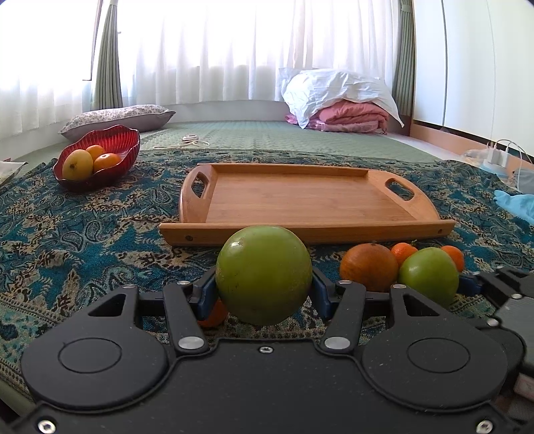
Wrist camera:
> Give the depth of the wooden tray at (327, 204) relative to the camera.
Close to 14.3 inches.
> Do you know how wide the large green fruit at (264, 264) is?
About 1.9 inches, judging by the image.
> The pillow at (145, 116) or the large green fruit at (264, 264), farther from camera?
The pillow is the more distant one.
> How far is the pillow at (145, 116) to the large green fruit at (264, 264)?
54.6 inches or so.
